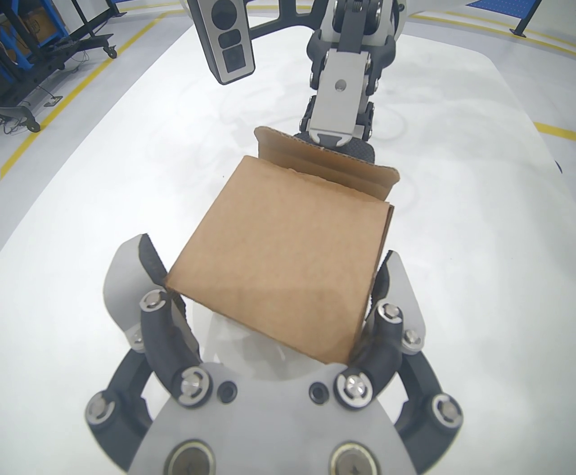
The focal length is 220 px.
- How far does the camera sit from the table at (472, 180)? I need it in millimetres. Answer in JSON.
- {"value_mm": 220}
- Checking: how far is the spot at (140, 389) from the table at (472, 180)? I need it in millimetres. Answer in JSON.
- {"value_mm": 322}
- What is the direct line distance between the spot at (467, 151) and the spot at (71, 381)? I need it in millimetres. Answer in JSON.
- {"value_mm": 434}
